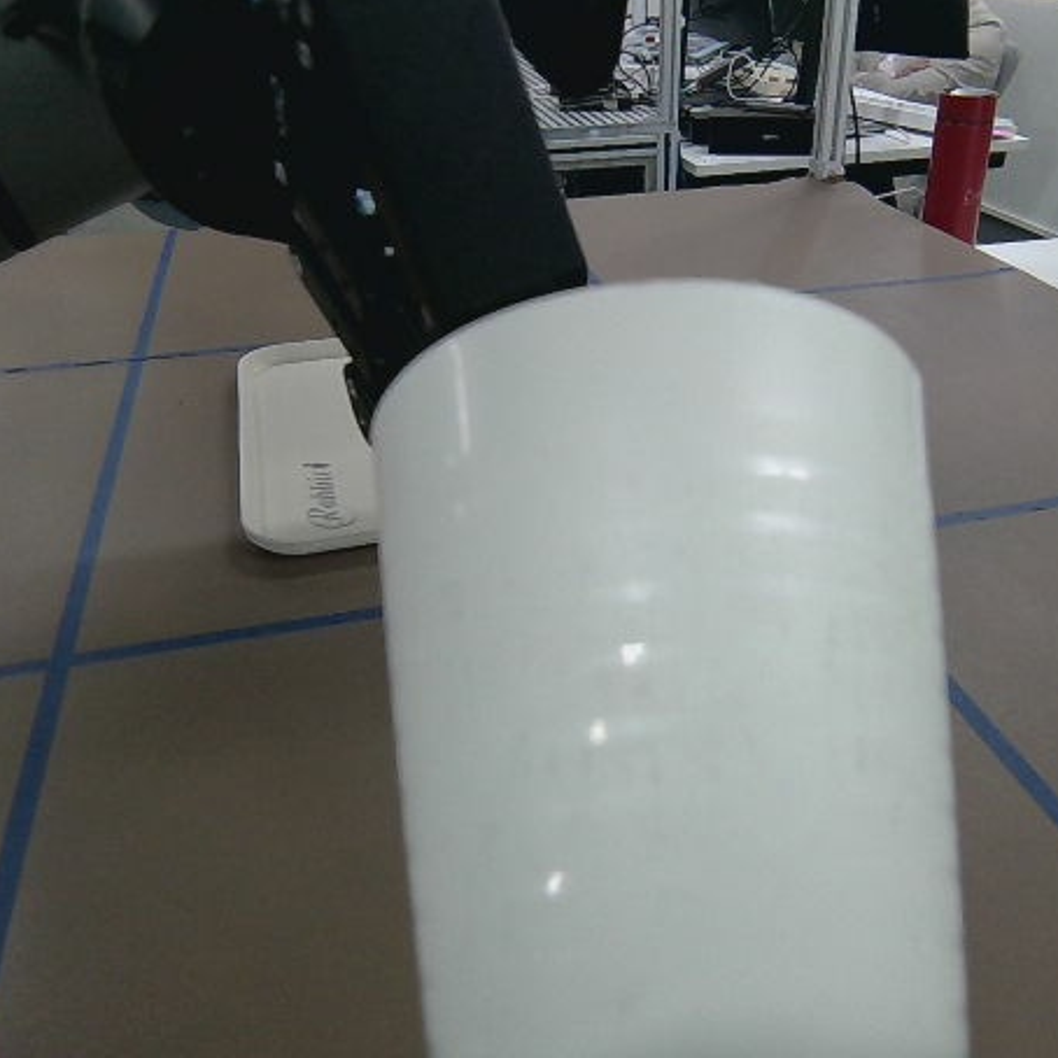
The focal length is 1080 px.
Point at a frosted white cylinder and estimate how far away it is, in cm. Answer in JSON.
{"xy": [658, 520], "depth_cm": 11.9}
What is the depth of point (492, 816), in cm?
11.8
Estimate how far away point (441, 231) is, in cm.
18.9
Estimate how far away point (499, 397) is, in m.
0.126
